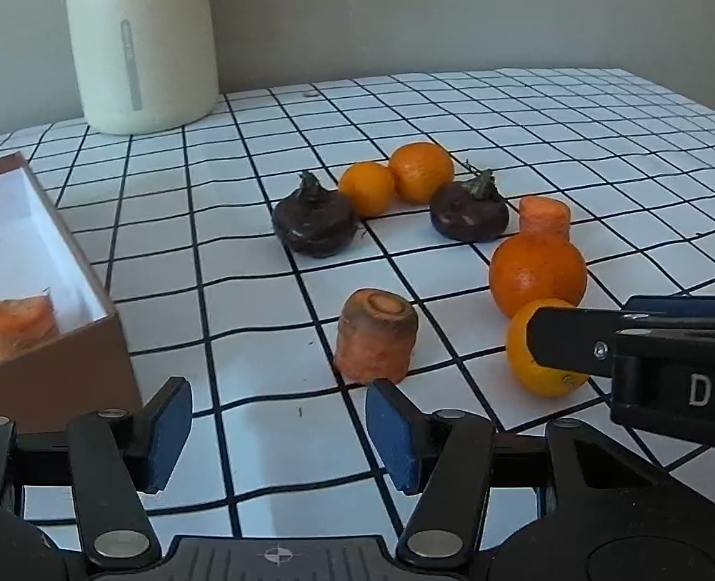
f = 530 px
Who is nearer to the camera, the spot at pixel column 299, row 238 or the spot at pixel column 401, row 301? -> the spot at pixel column 401, row 301
For this image, determine the depth of the spot at pixel column 31, row 276. -> 247 millimeters
Depth check: is the spot at pixel column 364, row 203 in front of the spot at pixel column 671, row 405 from the camera's point of view? (Y/N) -> N
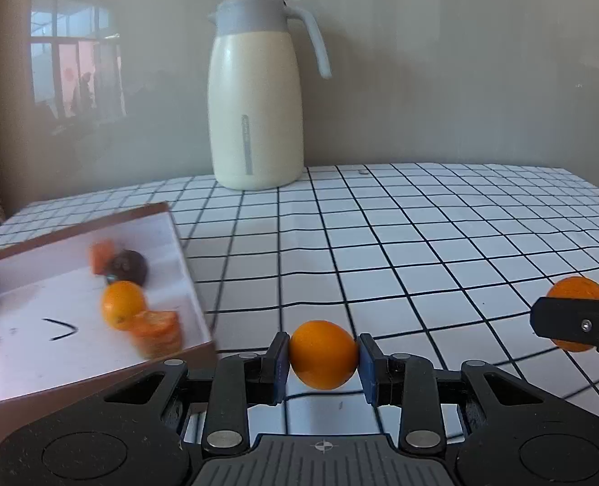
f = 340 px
Who is nearer to the camera, the spot at pixel column 590, row 384 or the spot at pixel column 551, row 315? -> the spot at pixel column 551, row 315
For this image, determine the depth of the spot at pixel column 117, row 309. -> 200 millimeters
